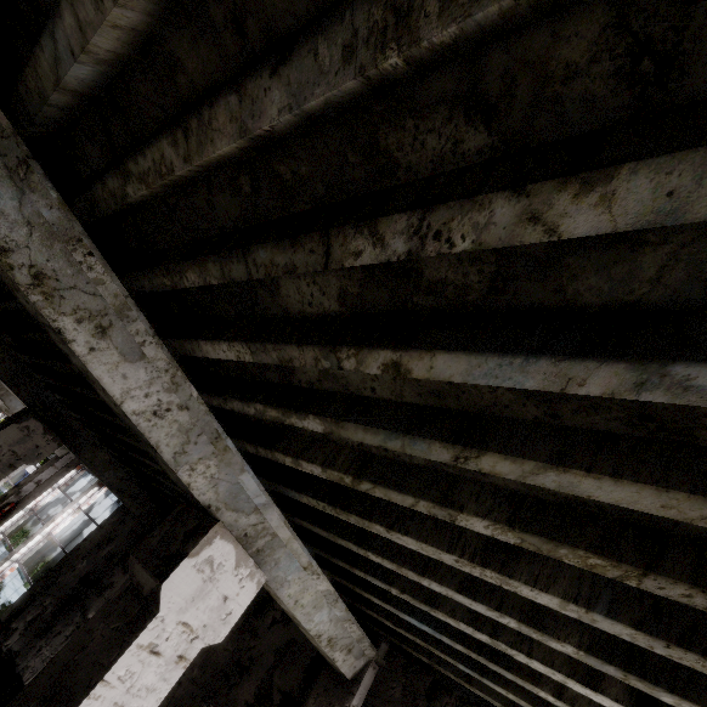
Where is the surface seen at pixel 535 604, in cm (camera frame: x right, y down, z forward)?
(115, 159, 247)

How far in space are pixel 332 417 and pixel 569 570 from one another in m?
1.51

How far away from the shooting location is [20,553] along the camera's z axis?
929cm

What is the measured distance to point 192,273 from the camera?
6.98 feet

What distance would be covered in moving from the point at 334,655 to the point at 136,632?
102 inches

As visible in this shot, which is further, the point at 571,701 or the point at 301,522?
the point at 301,522

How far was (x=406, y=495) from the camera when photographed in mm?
2282

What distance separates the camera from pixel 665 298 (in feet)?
3.65

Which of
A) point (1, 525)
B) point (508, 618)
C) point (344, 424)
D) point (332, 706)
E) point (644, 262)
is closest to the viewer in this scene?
point (644, 262)

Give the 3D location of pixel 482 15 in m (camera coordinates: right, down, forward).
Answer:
(0.28, -0.73, 0.85)

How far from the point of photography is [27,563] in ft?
66.7

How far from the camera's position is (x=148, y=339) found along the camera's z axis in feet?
8.10

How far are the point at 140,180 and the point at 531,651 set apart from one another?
3.80 metres

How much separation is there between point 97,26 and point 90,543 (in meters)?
10.3

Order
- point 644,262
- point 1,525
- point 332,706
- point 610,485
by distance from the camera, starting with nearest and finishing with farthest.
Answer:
1. point 644,262
2. point 610,485
3. point 332,706
4. point 1,525

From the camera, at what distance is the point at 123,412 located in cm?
256

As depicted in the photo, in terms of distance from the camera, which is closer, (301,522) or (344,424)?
(344,424)

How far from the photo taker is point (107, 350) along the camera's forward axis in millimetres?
2395

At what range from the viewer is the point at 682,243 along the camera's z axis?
1.02 meters

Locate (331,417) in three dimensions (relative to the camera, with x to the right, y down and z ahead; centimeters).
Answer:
(-13, 37, 224)

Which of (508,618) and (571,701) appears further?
(571,701)

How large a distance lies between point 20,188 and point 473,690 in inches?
220

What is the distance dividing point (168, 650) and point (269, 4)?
365cm
